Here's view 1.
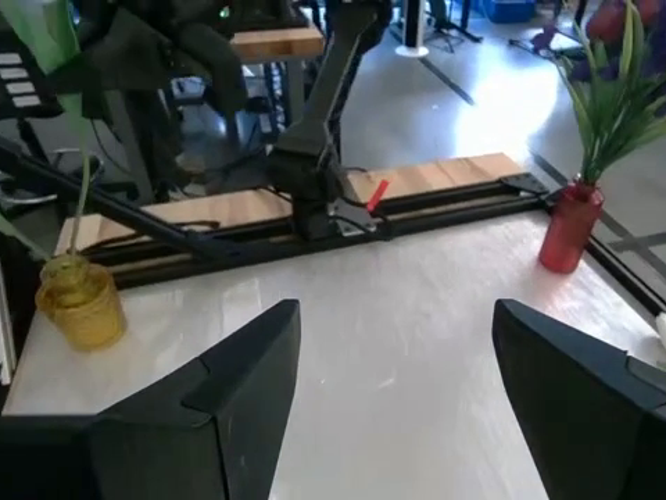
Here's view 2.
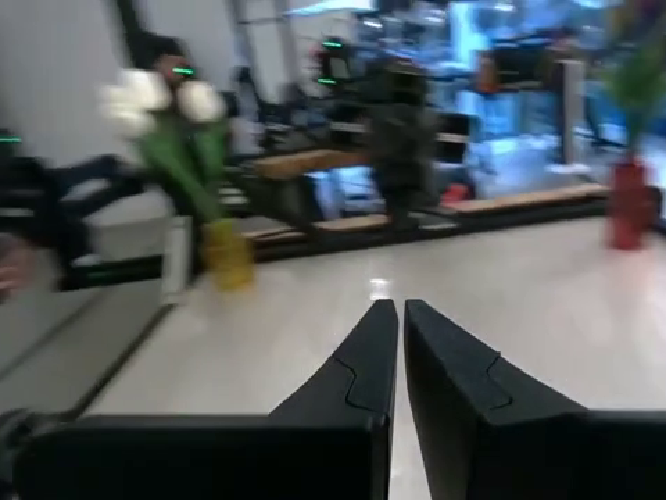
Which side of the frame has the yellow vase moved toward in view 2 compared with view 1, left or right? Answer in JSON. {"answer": "right"}
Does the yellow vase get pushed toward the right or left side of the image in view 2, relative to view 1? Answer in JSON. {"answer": "right"}
